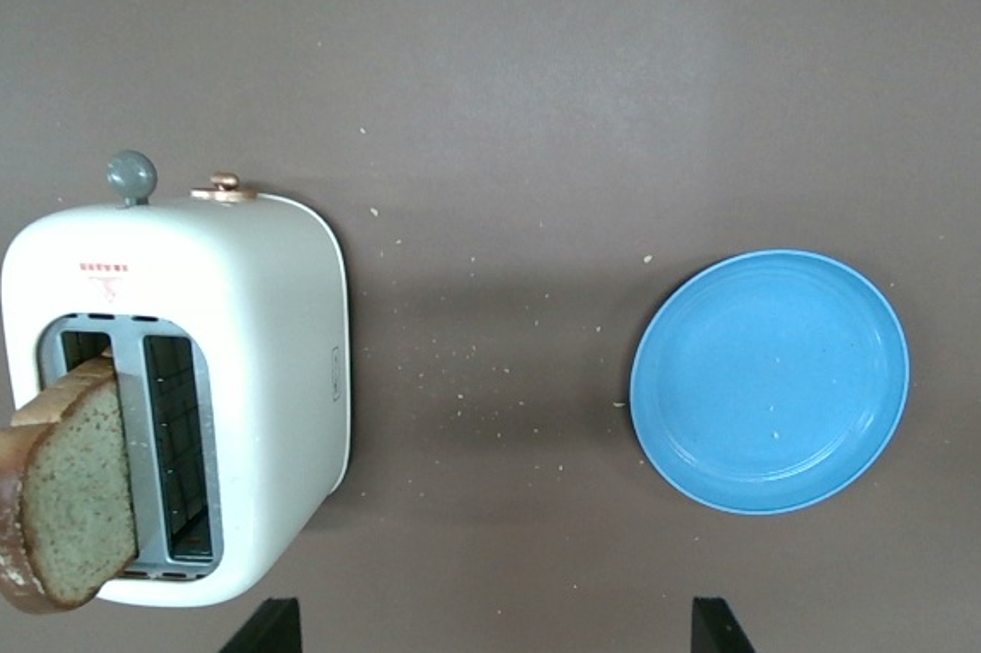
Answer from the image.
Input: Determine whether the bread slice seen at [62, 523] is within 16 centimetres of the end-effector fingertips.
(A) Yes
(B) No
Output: B
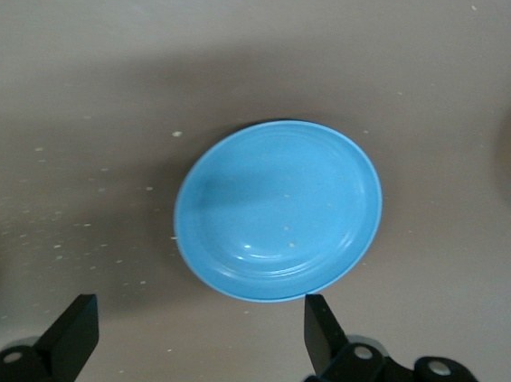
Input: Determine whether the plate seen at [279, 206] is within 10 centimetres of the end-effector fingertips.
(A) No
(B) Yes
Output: A
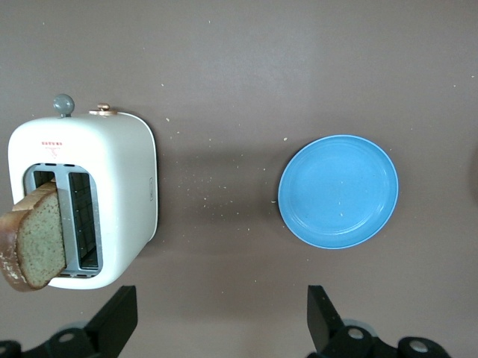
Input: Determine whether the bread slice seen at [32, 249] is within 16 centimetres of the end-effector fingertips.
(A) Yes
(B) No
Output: B
